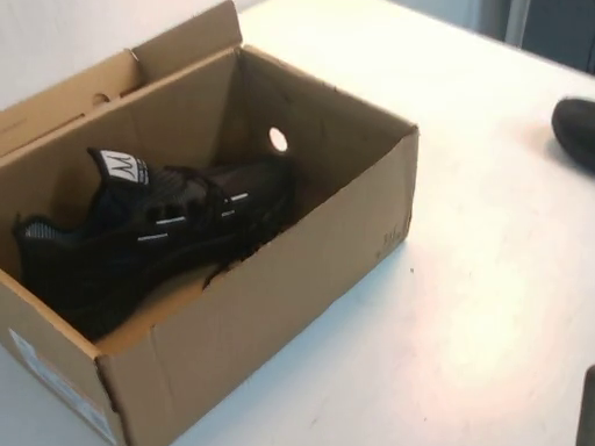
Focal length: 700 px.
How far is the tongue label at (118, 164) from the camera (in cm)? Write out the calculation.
Actual size ≈ 3.5 cm
Edge pixels: (103, 161), (146, 172)
Size in pixels = √((146 - 103)² + (172 - 161)²) = 44 px
Distance = focal length · actual size / size in pixels = 700 · 3.5 / 44 = 55.7 cm
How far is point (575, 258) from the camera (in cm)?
65.2
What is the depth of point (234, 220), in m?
0.615
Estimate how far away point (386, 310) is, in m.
0.602
